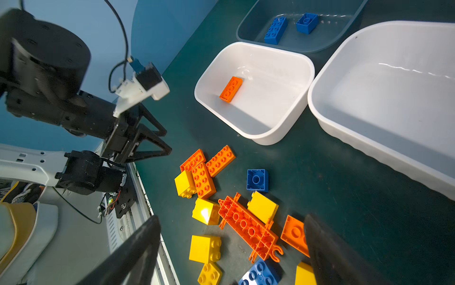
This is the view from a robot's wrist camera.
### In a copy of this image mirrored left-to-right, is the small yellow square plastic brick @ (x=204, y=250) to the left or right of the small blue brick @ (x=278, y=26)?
right

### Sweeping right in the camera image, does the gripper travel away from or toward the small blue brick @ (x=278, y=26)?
toward

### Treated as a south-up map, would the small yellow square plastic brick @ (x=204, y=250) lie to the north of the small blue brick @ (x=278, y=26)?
yes

